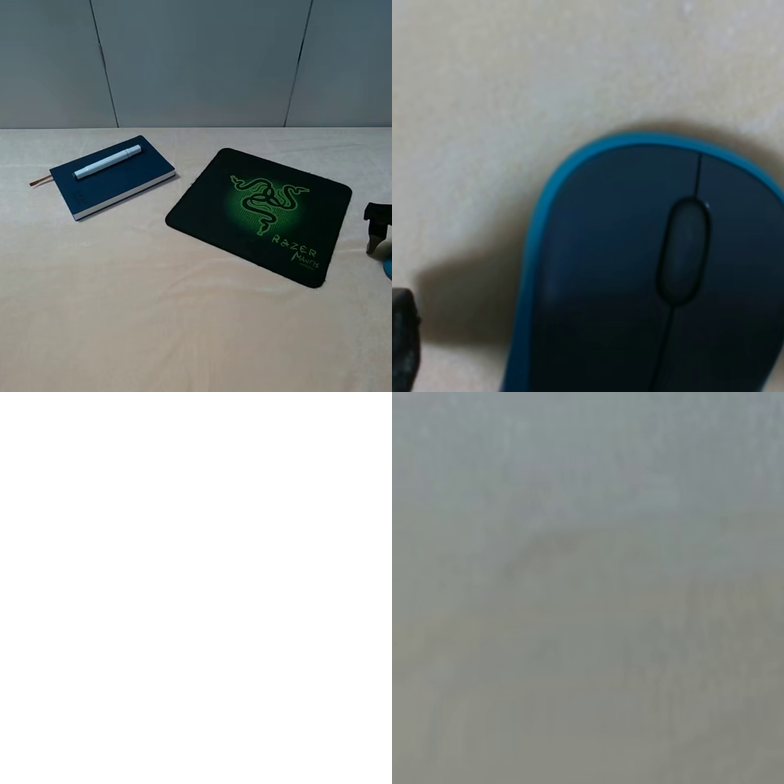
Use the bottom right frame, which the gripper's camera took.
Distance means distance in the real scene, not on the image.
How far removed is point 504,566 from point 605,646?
0.04 m

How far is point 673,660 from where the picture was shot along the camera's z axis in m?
0.37

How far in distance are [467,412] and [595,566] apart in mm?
79

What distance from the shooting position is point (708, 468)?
15.94 inches

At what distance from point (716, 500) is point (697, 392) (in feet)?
0.15

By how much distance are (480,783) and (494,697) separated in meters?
0.03

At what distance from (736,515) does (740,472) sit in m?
0.02

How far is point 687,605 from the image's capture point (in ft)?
1.25

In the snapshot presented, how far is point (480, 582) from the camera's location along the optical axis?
0.39m

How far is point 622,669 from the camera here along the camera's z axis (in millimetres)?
370

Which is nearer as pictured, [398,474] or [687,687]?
[687,687]

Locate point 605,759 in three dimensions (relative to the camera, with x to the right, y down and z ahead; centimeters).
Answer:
(0.5, 5.1, 35.6)

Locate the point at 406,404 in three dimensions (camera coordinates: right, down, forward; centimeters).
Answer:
(-6.4, -6.5, 42.4)

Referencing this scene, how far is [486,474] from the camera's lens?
40.8 centimetres

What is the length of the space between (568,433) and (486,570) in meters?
0.06

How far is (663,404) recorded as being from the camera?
0.42m

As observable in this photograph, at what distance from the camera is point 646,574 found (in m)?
0.39

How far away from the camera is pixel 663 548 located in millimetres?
390

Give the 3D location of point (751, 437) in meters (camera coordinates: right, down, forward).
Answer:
(0.057, -0.052, 0.411)
